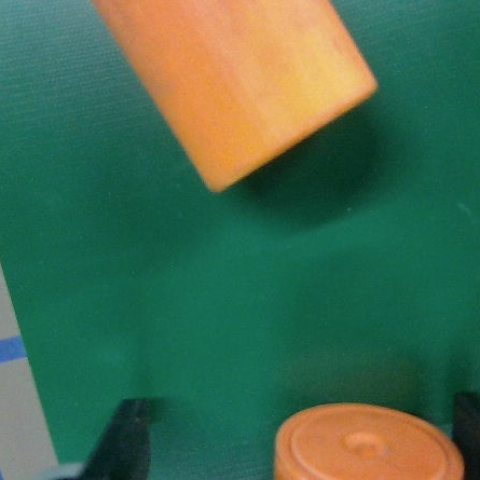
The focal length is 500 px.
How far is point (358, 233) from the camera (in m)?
0.137
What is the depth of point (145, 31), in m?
0.105
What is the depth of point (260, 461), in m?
0.146
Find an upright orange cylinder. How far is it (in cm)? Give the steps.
Pixel: (366, 452)
Endpoints: (275, 444), (454, 444)
Size in the image = 454 − 275 = 179 px
True size ≈ 4.6 cm
Distance = focal length × true size / size in the image = 500 × 4.6 / 179 = 12.8 cm
